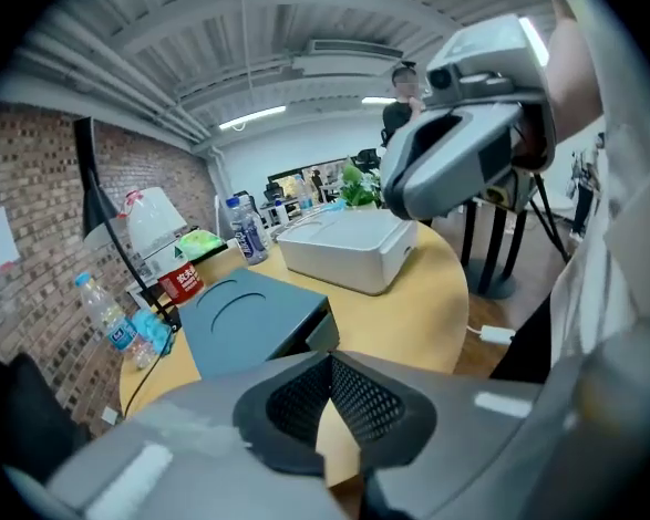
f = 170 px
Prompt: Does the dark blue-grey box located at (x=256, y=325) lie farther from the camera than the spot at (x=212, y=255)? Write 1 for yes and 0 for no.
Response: 0

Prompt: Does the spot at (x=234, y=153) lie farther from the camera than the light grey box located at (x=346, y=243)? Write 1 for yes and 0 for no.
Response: 1

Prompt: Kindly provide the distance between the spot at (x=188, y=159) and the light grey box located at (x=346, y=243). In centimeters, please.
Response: 318.0

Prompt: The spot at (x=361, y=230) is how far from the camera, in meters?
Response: 0.288

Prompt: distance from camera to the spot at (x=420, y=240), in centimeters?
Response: 36.9

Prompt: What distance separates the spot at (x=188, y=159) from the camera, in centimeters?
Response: 196.9

